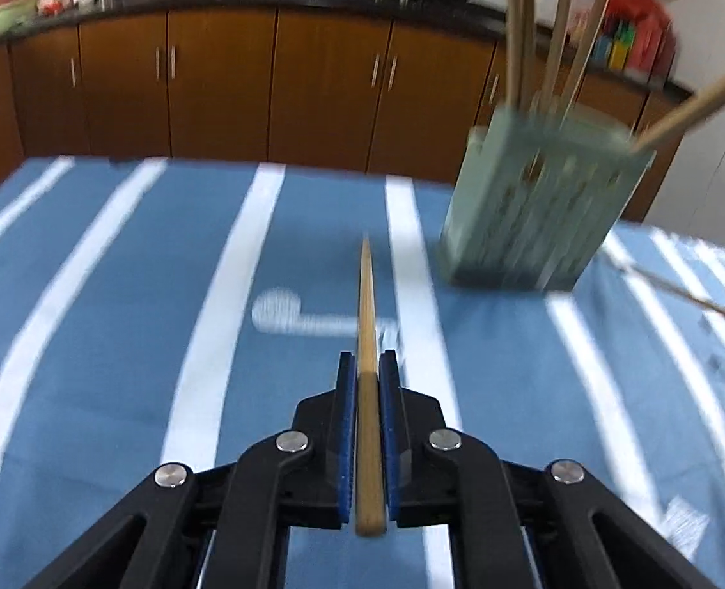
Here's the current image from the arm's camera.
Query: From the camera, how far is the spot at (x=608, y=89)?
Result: 1211mm
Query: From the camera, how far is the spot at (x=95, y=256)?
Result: 257mm
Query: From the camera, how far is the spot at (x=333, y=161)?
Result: 1397mm
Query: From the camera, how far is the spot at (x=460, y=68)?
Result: 1168mm
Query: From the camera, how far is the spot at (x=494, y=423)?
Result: 216mm
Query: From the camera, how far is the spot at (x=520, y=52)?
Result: 160mm
